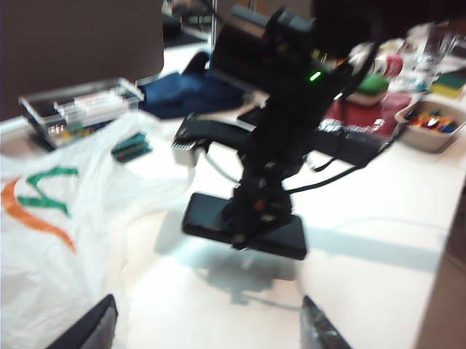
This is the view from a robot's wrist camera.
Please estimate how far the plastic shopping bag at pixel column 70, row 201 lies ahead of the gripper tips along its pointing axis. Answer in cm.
I'd say 14.8 cm.
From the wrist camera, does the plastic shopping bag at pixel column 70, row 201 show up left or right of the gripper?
Should be left.
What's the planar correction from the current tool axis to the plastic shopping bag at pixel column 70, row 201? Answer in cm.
Move 12.2 cm left and 6.2 cm down.
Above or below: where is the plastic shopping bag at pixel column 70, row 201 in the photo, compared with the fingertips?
In the photo, the plastic shopping bag at pixel column 70, row 201 is above the fingertips.
